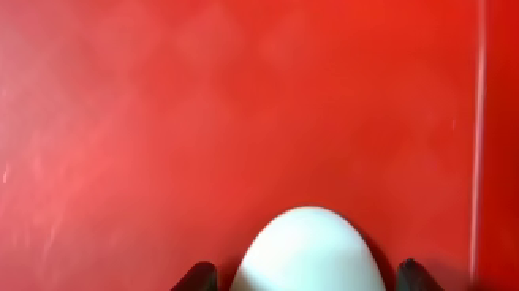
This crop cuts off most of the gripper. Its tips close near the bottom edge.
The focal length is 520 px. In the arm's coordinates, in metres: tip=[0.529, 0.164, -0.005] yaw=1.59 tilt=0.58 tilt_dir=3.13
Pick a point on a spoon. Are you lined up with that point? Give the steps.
Spoon: at (309, 290)
Spot straight below the gripper: (304, 288)
Error right in the image ≈ 0.001 m
Error up in the image ≈ 0.000 m
Image right, in the arm's axes = (cos(yaw), sin(yaw)) = (cos(1.59), sin(1.59)) = (-0.019, 1.000)
Image up, in the arm's axes = (-sin(yaw), cos(yaw)) = (-1.000, -0.019)
Move = error right × image right + error up × image up = 0.001 × (-0.019, 1.000) + 0.000 × (-1.000, -0.019) = (0.000, 0.001) m
New position = tip + move = (0.529, 0.164) + (0.000, 0.001) = (0.529, 0.165) m
Distance to move = √(0.000² + 0.001²) = 0.001 m
Lined up (within 0.02 m)? 0.001 < 0.02, so yes
